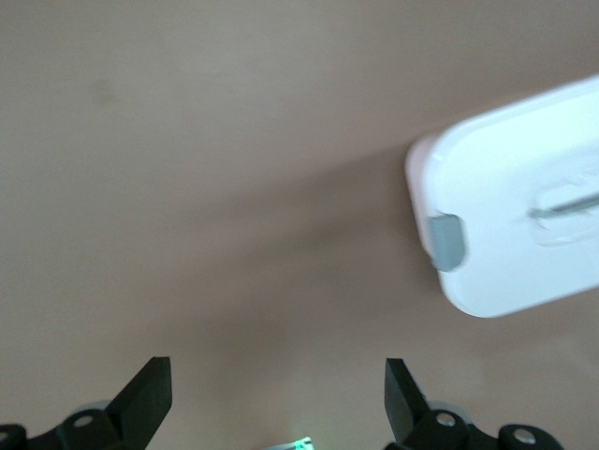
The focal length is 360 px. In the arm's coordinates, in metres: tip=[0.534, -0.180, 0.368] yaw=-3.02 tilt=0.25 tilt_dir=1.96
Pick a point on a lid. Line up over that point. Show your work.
Lid: at (510, 177)
Spot straight below the gripper: (276, 195)
Offset right in the picture ≈ 0.246 m
Offset up in the picture ≈ 0.037 m
Picture right, in the arm's axes = (cos(yaw), sin(yaw)) = (cos(-3.02), sin(-3.02)) = (-0.993, -0.121)
Picture up, in the arm's axes = (-sin(yaw), cos(yaw)) = (0.121, -0.993)
Move = offset right * picture right + offset up * picture up = 0.246 * (-0.993, -0.121) + 0.037 * (0.121, -0.993) = (-0.240, -0.067) m
Goal = tip + move = (0.534, -0.180) + (-0.240, -0.067) = (0.294, -0.247) m
Length of the move = sqrt((-0.240)^2 + (-0.067)^2) = 0.249 m
Already lined up (within 0.02 m)? 0.249 >= 0.02, so no
